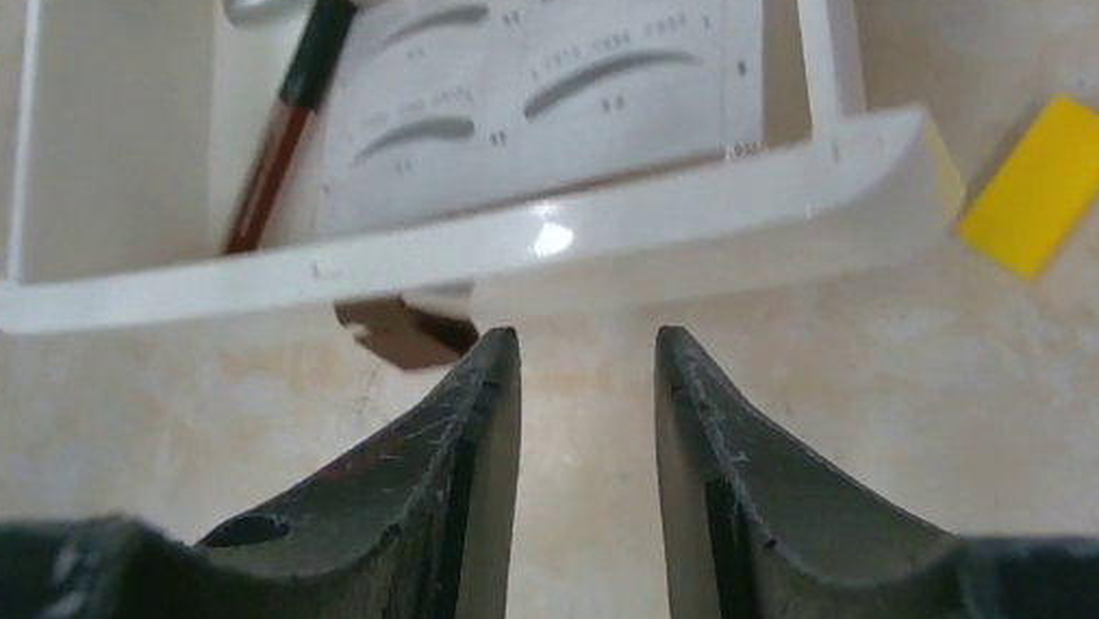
Input: In a coordinate system for this image where y increases upward, would the yellow block at 1043,185 get a lower y value than the white false-eyelash card at 561,59? Return JSON.
Output: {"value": "yes"}
Input: If the yellow block at 1043,185 and the white false-eyelash card at 561,59 swapped places, would the yellow block at 1043,185 end up farther right in the picture? Return JSON.
Output: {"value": "no"}
Input: If the white false-eyelash card at 561,59 and the yellow block at 1043,185 traded places in a tray, with the white false-eyelash card at 561,59 moving to where the yellow block at 1043,185 is, which way in the image would the white false-eyelash card at 561,59 move, right or left? Return JSON.
Output: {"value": "right"}
Input: If the photo were mistakenly rotated 180 degrees and then flipped left-to-right, which side of centre would the brown lip tube at 274,135 be on, right or left? Return JSON.
Output: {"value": "left"}
